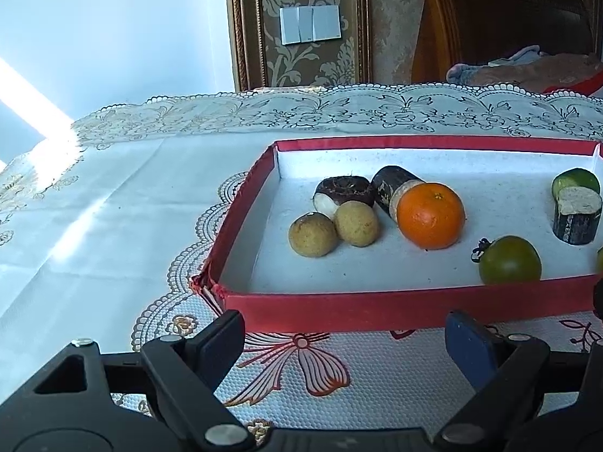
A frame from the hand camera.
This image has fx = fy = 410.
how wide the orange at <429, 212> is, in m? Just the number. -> 0.043
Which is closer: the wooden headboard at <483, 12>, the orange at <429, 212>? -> orange
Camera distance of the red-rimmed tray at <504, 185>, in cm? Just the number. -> 32.7
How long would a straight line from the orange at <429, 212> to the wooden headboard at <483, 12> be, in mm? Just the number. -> 1309
